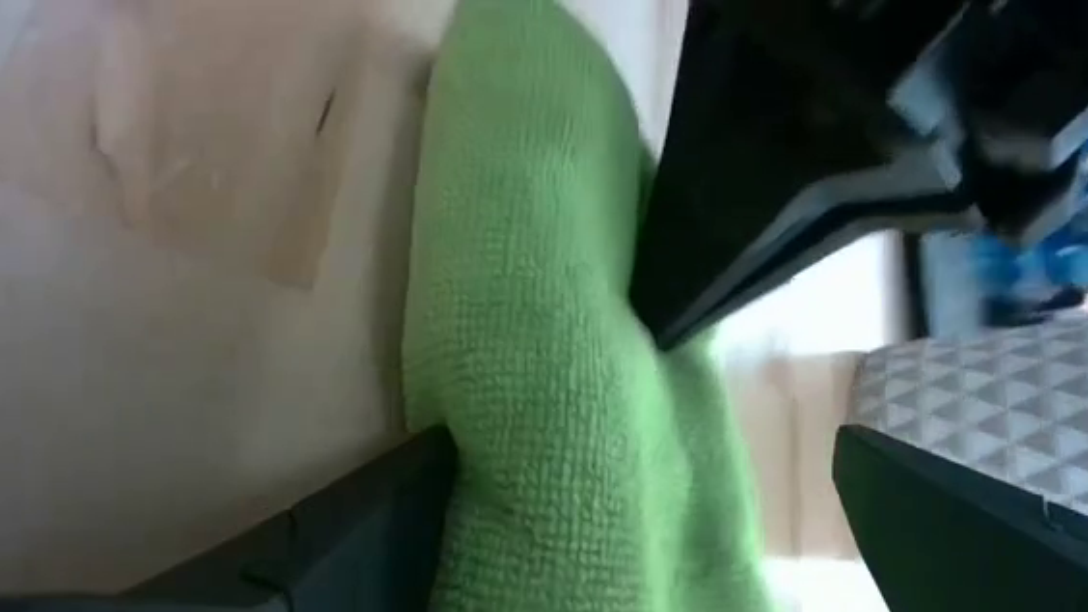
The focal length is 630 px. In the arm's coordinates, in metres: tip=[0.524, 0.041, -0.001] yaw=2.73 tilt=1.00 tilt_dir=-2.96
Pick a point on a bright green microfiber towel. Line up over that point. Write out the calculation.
Bright green microfiber towel: at (600, 591)
Where the gripper would land: (651, 456)
Offset right in the picture ~ -0.019 m
Offset up in the picture ~ -0.019 m
Picture right, in the arm's axes = (cos(yaw), sin(yaw)) = (cos(2.73), sin(2.73)) = (-0.916, 0.400)
Picture up, in the arm's axes = (-sin(yaw), cos(yaw)) = (-0.400, -0.916)
Move = offset right * picture right + offset up * picture up = -0.019 * (-0.916, 0.400) + (-0.019) * (-0.400, -0.916) = (0.025, 0.010) m
Target = tip + move = (0.524, 0.041) + (0.025, 0.010) = (0.549, 0.051) m
Distance to move = sqrt(0.025**2 + 0.010**2) = 0.027 m
Lined up already (within 0.02 m)? 0.027 >= 0.02, so no
